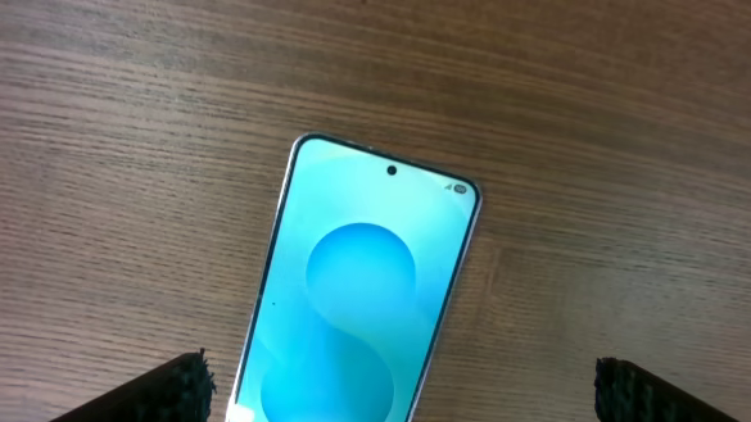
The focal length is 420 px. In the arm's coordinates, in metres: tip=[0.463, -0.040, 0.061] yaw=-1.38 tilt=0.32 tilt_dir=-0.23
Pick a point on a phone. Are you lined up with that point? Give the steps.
Phone: at (375, 219)
Where the gripper would land: (385, 292)
Error right in the image ≈ -0.004 m
Error up in the image ≈ 0.028 m
Image right, in the arm's axes = (cos(yaw), sin(yaw)) = (cos(-1.38), sin(-1.38)) = (0.190, -0.982)
Image up, in the arm's axes = (-sin(yaw), cos(yaw)) = (0.982, 0.190)
Move = error right * image right + error up * image up = -0.004 * (0.190, -0.982) + 0.028 * (0.982, 0.190) = (0.027, 0.009) m
Goal = tip + move = (0.463, -0.040) + (0.027, 0.009) = (0.490, -0.031) m
Distance to move = sqrt(0.027^2 + 0.009^2) = 0.028 m
Lined up (within 0.02 m)? 0.028 >= 0.02, so no
